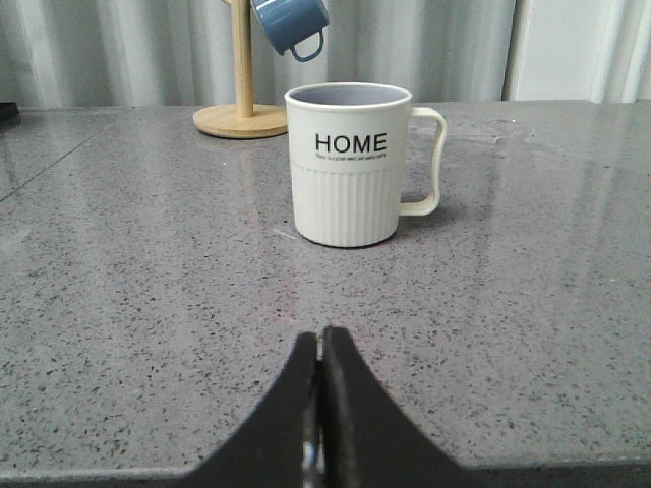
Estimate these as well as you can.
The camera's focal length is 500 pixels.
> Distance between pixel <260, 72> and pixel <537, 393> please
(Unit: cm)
63.7
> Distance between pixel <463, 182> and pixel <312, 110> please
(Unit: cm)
20.3
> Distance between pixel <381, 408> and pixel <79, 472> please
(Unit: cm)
15.5
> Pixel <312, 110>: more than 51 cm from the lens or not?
no
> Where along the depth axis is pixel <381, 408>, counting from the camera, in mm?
80
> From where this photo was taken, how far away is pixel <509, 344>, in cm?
24.9
